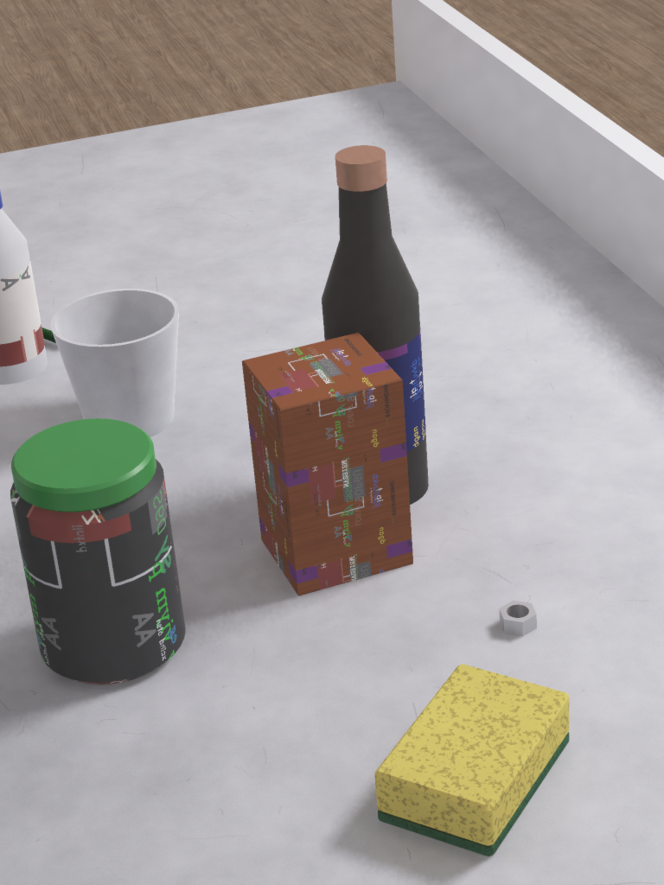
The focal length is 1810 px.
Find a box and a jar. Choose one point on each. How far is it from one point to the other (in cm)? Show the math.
Box: at (329, 461), depth ≈ 104.7 cm
Jar: at (98, 550), depth ≈ 97.1 cm
Offset across the image ≈ 13.3 cm
Depth offset = 104.7 - 97.1 = 7.6 cm
Total distance = √(offset across the image² + depth offset²) = √(13.3² + 7.6²) = 15.3 cm
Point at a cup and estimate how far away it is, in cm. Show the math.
Pixel: (124, 367)
Edges: (61, 358), (175, 364)
Apparent size = √((175 - 61)² + (364 - 358)²) = 114 px
Physical size ≈ 7.8 cm
Distance = focal length · physical size / apparent size = 1810 · 7.8 / 114 = 123.8 cm
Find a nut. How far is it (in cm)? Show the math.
Pixel: (518, 618)
Edges: (500, 618), (536, 618)
Apparent size = 536 - 500 = 36 px
Physical size ≈ 2.1 cm
Distance = focal length · physical size / apparent size = 1810 · 2.1 / 36 = 105.6 cm
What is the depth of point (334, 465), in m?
1.049
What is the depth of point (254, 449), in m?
1.097
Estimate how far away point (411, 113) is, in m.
1.775
